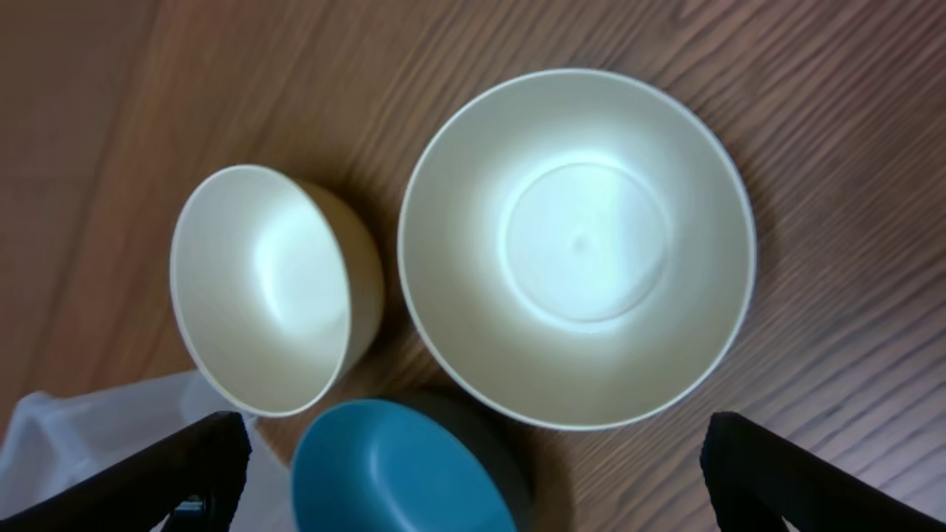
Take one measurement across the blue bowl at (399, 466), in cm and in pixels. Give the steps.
True span ~ 14.9 cm
Opposite edges: (293, 461), (516, 461)
Span in pixels = 516 - 293 = 223 px
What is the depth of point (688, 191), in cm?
24.2
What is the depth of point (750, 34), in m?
0.233
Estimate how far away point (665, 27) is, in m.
0.249
